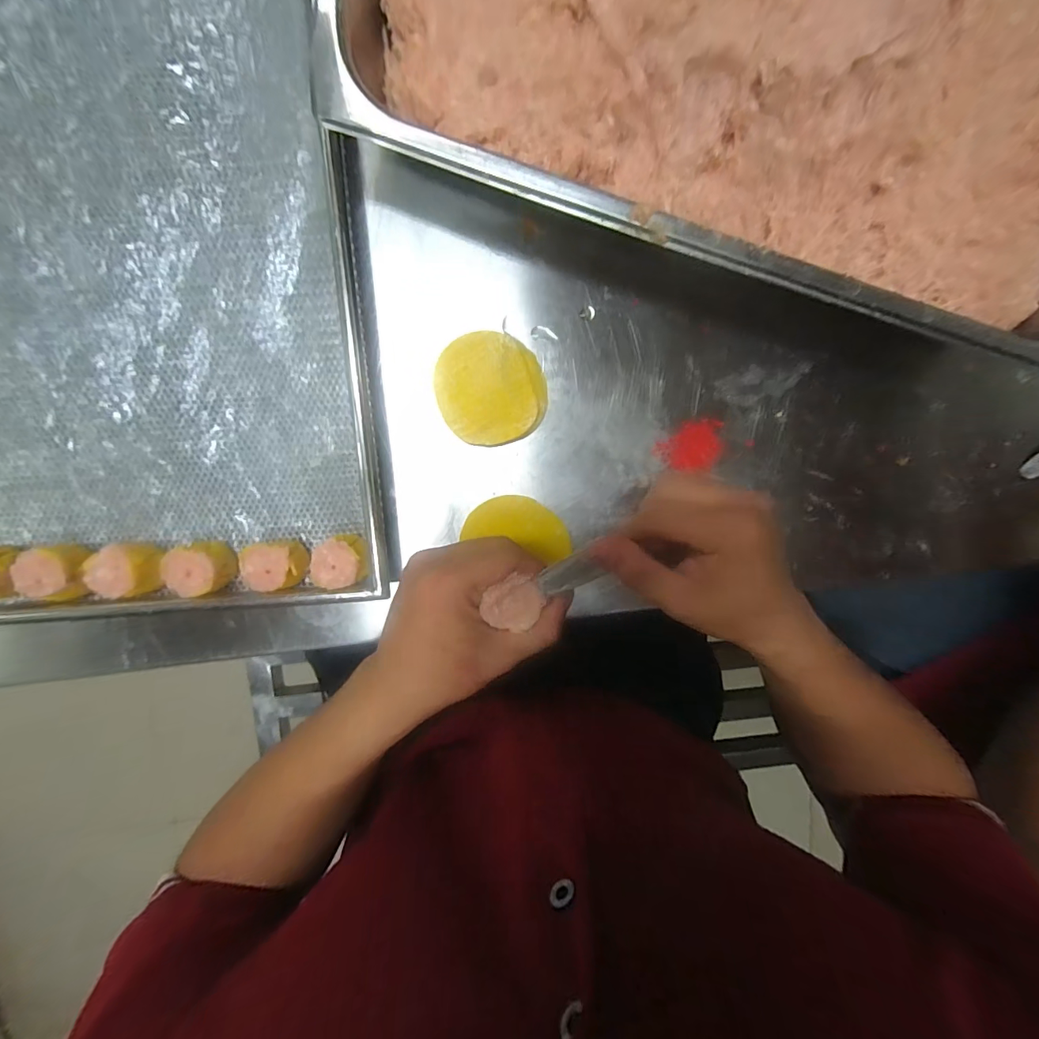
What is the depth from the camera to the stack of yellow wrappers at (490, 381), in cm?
33.2
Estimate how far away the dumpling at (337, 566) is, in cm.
32.8
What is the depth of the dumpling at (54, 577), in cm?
32.3
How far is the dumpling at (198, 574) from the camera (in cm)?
32.6
